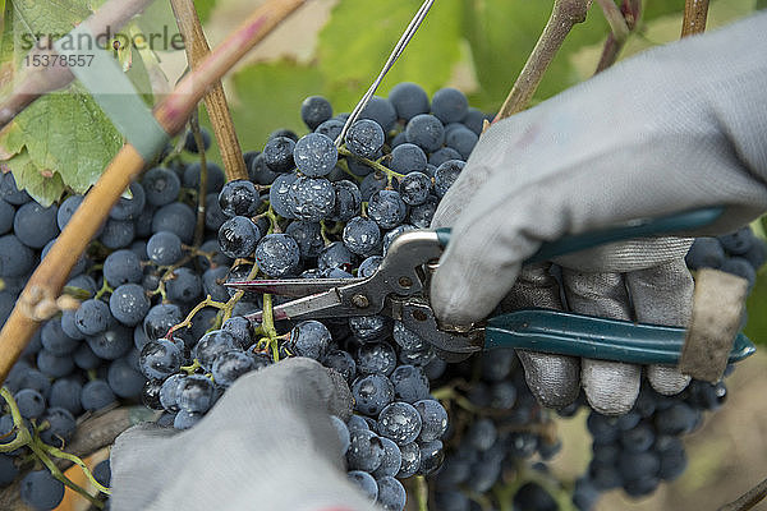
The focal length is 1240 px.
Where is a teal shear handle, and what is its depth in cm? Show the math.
Pixel: (593, 327)
Endpoints: (486, 332), (742, 335)
Span in the image = √((742 − 486)² + (335 − 332)²) = 256 px
Actual span ≈ 9.0 cm
Depth = focal length × actual span ÷ span in the image = 1240 × 9.0 ÷ 256 = 43.6 cm
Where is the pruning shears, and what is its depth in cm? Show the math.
Pixel: (496, 330)
Endpoints: (228, 284), (753, 345)
Span in the image = √((753 − 228)² + (345 − 284)²) = 529 px
Actual span ≈ 18.7 cm
Depth = focal length × actual span ÷ span in the image = 1240 × 18.7 ÷ 529 = 43.8 cm
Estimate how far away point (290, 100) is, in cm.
66.1
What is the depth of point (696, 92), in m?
0.39
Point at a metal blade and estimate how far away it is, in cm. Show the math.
Pixel: (292, 285)
Endpoints: (224, 285), (363, 279)
Span in the image = √((363 − 224)² + (285 − 279)²) = 139 px
Actual span ≈ 4.9 cm
Depth = focal length × actual span ÷ span in the image = 1240 × 4.9 ÷ 139 = 43.7 cm
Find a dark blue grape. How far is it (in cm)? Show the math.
Pixel: (36, 224)
Endpoints: (14, 233), (58, 211)
Span in the image = √((58 − 14)² + (233 − 211)²) = 49 px
Actual span ≈ 2.0 cm
Depth = focal length × actual span ÷ span in the image = 1240 × 2.0 ÷ 49 = 50.6 cm
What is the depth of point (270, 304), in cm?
44.2
